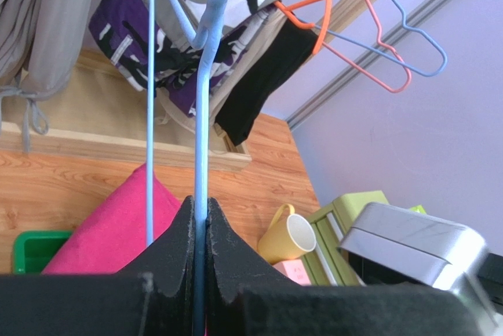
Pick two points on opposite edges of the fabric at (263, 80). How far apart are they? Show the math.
Real size ≈ 5.7 cm
Edges: (249, 69), (275, 89)
Apparent size = √((275 - 249)² + (89 - 69)²) = 33 px
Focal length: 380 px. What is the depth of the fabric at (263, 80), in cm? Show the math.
Depth = focal length · real size / apparent size = 380 · 5.7 / 33 = 65.6 cm
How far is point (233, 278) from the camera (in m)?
0.075
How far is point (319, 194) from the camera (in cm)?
110.8
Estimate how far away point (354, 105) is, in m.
1.063
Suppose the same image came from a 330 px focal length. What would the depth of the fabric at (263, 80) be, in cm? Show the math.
Depth = focal length · real size / apparent size = 330 · 5.7 / 33 = 57.0 cm
